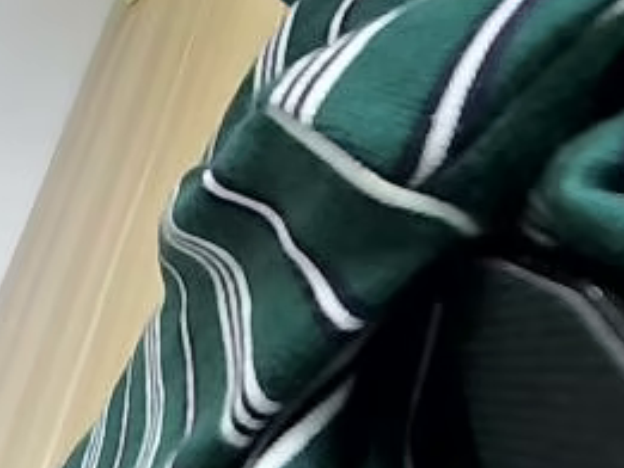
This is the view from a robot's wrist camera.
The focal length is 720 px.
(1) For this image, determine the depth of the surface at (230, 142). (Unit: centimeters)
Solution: 9.9 cm.
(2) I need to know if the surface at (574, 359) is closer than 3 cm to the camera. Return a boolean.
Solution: false
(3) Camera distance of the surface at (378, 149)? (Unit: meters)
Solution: 0.081 m from the camera.
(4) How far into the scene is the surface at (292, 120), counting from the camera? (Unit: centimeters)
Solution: Looks like 8.5 cm.
